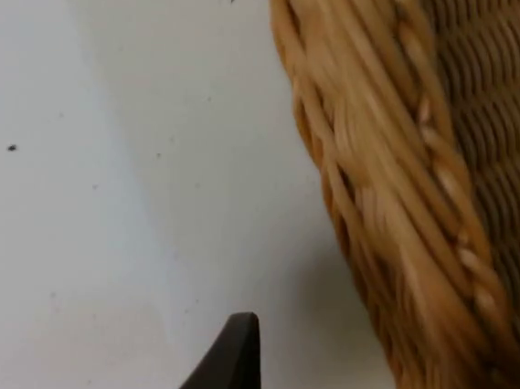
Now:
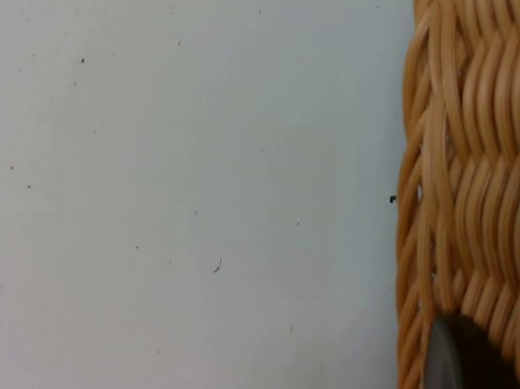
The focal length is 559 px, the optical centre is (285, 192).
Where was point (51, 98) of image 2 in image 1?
out of view
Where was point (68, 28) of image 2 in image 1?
out of view
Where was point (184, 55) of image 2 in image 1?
out of view
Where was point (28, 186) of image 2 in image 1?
out of view
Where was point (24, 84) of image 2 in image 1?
out of view
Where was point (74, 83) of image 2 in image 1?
out of view
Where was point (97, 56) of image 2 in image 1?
out of view
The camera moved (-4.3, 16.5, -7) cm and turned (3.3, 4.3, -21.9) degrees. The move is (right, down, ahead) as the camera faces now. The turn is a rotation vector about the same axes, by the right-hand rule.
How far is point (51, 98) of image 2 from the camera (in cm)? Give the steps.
In image 1: out of view, so can't triangulate
Depth by eye ≈ 18.2 cm
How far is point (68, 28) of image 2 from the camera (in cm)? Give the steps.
In image 1: out of view, so can't triangulate
Depth by eye ≈ 18.3 cm
